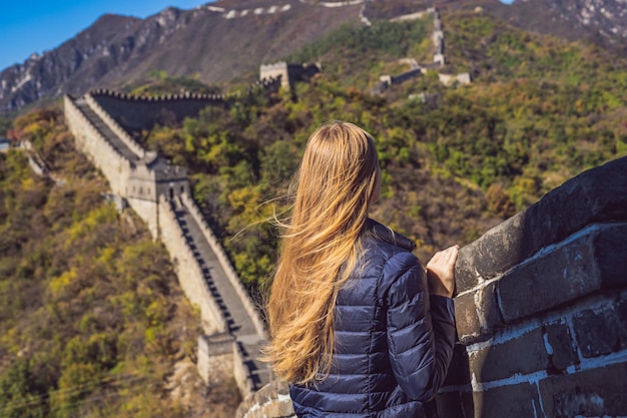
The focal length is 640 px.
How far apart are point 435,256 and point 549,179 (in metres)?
30.0

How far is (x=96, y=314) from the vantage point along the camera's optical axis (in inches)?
751

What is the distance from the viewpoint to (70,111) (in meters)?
28.4

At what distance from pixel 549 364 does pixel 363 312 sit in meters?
0.66

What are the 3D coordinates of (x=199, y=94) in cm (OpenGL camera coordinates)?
(-550, 552, -3109)

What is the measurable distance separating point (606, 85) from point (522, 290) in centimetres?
4401

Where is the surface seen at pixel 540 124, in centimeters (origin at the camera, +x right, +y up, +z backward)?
(1271, 472, -3603)

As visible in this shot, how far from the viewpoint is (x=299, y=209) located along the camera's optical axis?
8.29 feet

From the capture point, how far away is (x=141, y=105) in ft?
94.0

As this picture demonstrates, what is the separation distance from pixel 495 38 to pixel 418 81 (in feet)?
48.3

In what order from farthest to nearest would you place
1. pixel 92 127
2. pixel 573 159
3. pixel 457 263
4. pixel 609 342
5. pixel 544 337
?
pixel 573 159 > pixel 92 127 > pixel 457 263 > pixel 544 337 > pixel 609 342

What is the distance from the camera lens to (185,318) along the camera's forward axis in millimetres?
18266

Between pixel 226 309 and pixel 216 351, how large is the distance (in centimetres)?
182

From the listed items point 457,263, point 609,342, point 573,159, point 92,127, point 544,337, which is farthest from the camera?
point 573,159

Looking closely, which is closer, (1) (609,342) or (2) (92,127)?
(1) (609,342)

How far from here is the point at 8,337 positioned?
64.1ft

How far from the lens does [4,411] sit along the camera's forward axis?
53.1 ft

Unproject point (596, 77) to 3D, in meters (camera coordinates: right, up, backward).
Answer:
(19.48, 9.03, -44.25)

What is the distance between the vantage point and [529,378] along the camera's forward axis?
2.31 meters

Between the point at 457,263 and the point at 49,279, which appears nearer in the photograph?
the point at 457,263

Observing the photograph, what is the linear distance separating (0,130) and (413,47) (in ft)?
109

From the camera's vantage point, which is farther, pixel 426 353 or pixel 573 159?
pixel 573 159

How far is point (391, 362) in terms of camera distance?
7.37 feet
